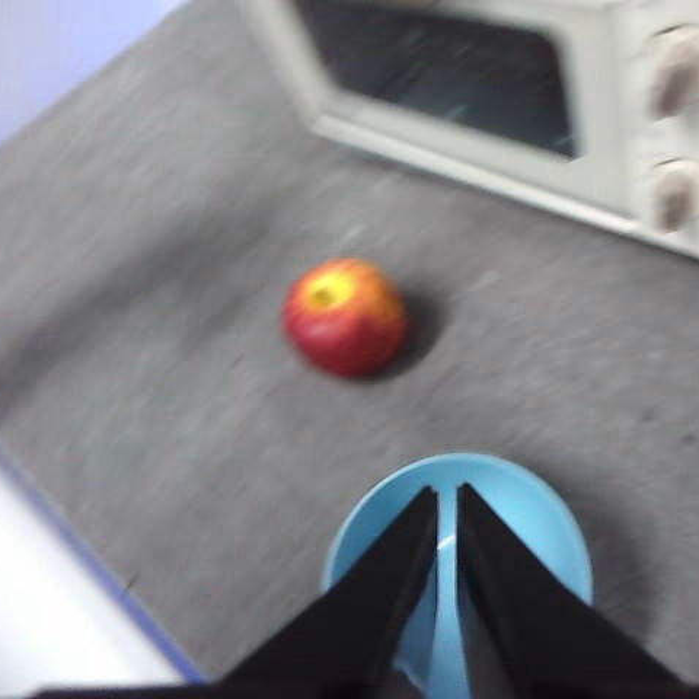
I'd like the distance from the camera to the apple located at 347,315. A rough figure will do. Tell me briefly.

From the viewpoint of this photo, the apple located at 347,315 is 39 cm away.

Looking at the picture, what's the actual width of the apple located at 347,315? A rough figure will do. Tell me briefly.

Edge to edge, the apple located at 347,315 spans 7 cm.

